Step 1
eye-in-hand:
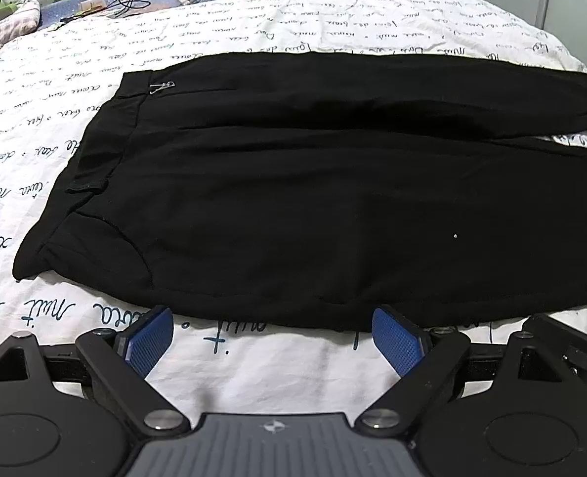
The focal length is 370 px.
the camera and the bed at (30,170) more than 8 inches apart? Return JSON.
{"answer": true}
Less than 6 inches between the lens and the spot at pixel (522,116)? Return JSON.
{"answer": false}
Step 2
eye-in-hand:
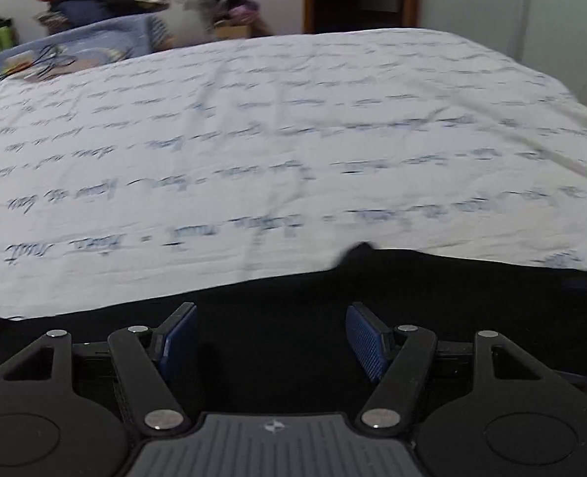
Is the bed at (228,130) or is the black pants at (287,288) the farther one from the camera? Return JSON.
{"answer": "bed"}
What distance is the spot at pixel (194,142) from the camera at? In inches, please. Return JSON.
{"answer_in": 13.0}
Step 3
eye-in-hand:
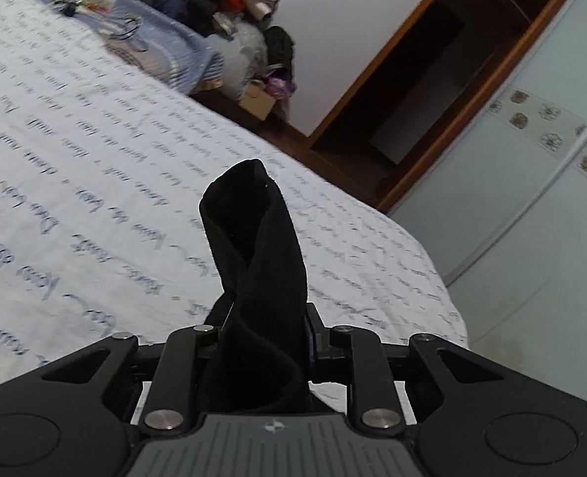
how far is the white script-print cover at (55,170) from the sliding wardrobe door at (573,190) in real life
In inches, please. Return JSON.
{"answer_in": 49.3}
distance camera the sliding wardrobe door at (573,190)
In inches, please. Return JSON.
{"answer_in": 35.1}
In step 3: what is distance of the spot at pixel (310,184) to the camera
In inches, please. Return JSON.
{"answer_in": 31.4}
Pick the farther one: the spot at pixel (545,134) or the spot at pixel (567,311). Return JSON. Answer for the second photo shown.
{"answer": "spot at pixel (545,134)"}
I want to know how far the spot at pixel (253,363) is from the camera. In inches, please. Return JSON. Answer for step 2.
{"answer_in": 6.7}
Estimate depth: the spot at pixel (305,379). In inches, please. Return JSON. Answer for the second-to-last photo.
{"answer_in": 6.5}
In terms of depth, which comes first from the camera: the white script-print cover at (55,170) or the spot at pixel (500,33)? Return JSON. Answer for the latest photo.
{"answer": "white script-print cover at (55,170)"}
